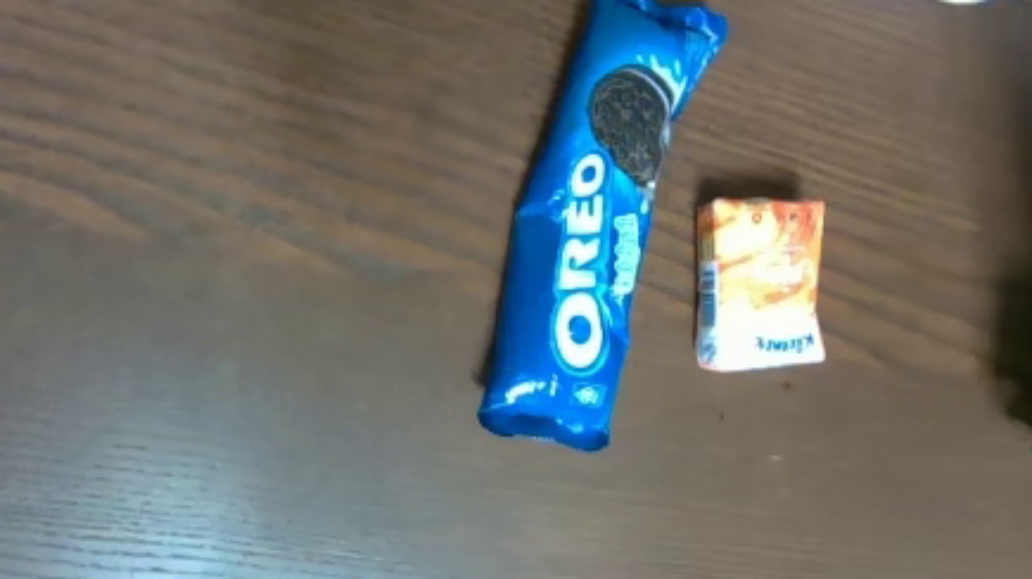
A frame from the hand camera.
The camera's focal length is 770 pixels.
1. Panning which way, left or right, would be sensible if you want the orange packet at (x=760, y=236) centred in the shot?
right
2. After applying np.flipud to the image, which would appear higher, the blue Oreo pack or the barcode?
the barcode
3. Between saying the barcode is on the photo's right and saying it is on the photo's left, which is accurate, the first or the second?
the first
